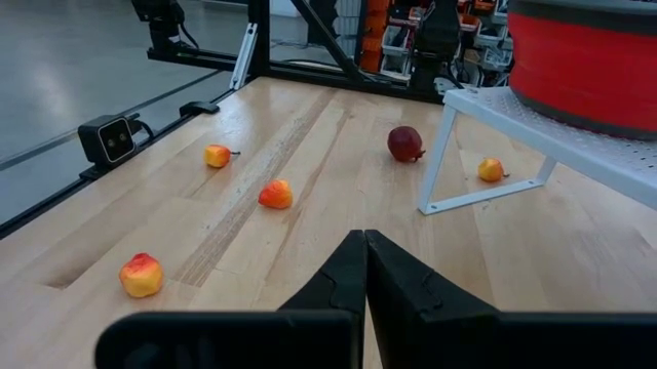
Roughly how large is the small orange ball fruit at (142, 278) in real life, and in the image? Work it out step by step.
Real span ≈ 3.0 cm
Edge pixels: (132, 258), (150, 294)
Span in the image = √((150 − 132)² + (294 − 258)²) = 40 px
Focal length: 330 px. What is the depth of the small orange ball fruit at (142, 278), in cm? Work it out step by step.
Depth = focal length × real span ÷ span in the image = 330 × 3.0 ÷ 40 = 24.8 cm
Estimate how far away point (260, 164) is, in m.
0.428
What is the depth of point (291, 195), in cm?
35.7
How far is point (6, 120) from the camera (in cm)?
216.6
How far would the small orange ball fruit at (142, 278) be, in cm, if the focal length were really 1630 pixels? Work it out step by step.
Depth = focal length × real span ÷ span in the image = 1630 × 3.0 ÷ 40 = 122.2 cm
